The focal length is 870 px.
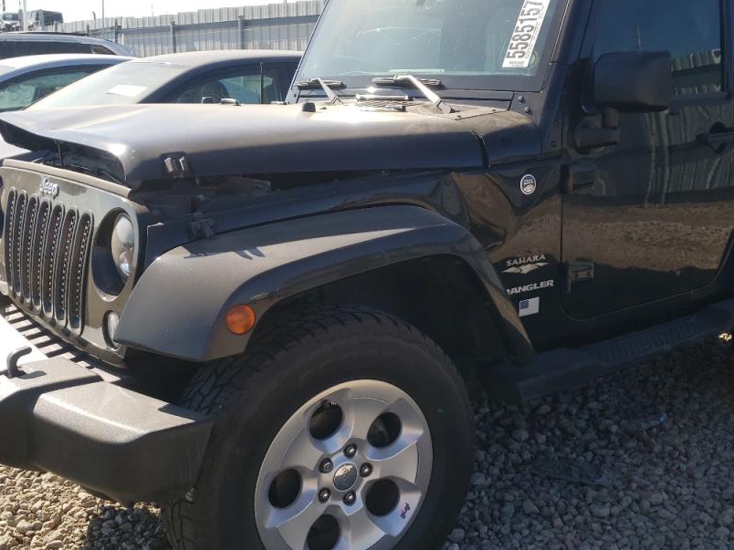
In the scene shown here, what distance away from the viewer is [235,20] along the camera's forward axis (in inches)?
605

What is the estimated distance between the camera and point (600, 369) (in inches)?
127

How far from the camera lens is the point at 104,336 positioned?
2543 mm

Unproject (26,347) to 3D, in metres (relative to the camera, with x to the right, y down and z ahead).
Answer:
(-1.03, 0.22, 2.69)

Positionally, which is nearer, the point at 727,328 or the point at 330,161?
the point at 330,161

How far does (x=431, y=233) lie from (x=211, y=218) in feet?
2.09

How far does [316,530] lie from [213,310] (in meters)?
0.87

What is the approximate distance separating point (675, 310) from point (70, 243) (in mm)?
2515

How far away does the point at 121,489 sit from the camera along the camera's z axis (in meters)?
2.19

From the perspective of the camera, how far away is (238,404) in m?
2.29

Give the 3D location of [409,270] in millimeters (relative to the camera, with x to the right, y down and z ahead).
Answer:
(141, -15, 2866)

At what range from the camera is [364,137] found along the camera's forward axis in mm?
2774

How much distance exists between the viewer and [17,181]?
3.19 metres

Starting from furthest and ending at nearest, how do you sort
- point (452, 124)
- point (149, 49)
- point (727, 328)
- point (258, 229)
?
point (149, 49), point (727, 328), point (452, 124), point (258, 229)

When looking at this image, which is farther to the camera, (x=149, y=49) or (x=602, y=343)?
(x=149, y=49)

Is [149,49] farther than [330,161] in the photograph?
Yes

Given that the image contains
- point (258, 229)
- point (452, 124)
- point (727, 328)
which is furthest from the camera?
point (727, 328)

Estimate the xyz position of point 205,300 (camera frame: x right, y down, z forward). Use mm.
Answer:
(-402, 64, 2205)

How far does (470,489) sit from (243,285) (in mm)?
1648

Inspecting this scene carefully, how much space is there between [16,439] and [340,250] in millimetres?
992

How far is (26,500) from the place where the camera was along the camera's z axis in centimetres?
350

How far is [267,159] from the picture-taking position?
2.59 m

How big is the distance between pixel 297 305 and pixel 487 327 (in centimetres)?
70
